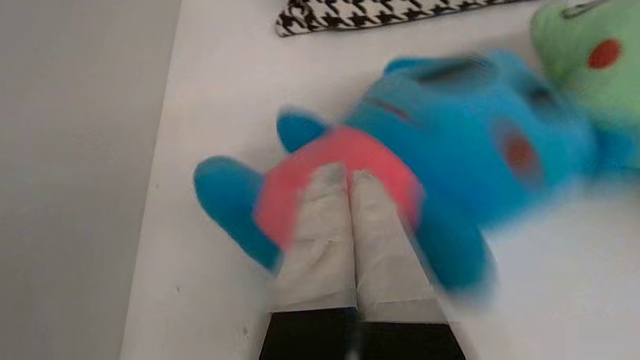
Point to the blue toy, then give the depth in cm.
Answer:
[464, 146], 16.6 cm

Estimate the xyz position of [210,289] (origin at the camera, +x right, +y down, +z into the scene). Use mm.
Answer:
(-64, 64, 226)

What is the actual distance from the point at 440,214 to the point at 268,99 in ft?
0.631

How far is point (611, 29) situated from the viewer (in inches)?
8.42

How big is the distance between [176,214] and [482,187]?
0.189 metres

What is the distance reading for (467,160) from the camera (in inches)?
6.51

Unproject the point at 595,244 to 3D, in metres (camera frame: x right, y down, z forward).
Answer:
(0.151, 0.036, 0.217)

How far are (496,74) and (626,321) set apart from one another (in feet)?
0.442

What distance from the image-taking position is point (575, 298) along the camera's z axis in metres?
0.200

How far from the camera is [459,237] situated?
162 millimetres

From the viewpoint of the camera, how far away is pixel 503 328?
195 mm

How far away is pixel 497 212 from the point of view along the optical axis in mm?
169

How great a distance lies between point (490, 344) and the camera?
7.51 inches

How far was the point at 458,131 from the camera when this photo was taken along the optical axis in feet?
0.551

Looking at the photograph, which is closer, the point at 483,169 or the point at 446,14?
the point at 483,169

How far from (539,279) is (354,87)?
0.185 meters

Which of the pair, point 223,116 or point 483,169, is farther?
point 223,116

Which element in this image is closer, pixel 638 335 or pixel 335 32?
pixel 638 335
